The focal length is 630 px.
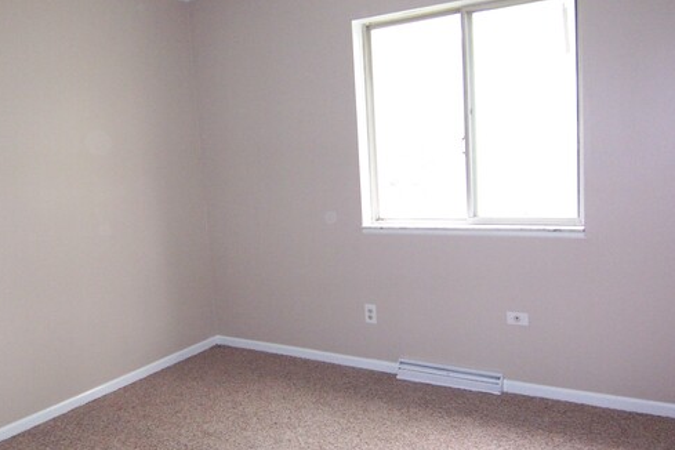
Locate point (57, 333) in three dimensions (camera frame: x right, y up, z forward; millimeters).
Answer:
(-1557, -602, 3408)

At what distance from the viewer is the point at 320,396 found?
138 inches

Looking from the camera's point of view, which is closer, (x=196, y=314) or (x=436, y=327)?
(x=436, y=327)

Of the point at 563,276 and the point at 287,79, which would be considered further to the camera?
the point at 287,79

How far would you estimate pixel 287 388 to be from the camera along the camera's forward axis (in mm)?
3639

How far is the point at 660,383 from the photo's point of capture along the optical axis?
3067 millimetres

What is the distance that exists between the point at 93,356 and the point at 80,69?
166cm

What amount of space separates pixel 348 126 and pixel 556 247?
1372 millimetres

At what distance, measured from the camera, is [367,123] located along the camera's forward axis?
3.87 metres

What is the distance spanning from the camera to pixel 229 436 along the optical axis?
9.98ft

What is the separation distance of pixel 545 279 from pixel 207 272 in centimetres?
232

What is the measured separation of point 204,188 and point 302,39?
1.26m

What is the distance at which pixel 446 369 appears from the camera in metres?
3.63

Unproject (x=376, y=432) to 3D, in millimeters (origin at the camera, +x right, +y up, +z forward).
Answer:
(186, -1006, 3029)

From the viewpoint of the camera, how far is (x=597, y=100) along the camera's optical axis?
3.06 meters

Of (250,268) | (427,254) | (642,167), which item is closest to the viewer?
(642,167)

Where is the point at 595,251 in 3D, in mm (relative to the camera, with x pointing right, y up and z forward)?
(1262, -134, 3148)

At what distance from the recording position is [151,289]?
4.00 m

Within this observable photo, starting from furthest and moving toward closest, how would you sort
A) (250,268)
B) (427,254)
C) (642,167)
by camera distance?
(250,268)
(427,254)
(642,167)

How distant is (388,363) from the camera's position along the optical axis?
3.85 meters

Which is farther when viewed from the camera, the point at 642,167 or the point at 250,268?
the point at 250,268

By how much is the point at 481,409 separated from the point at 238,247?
1966 millimetres

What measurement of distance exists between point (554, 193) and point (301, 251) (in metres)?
1.58
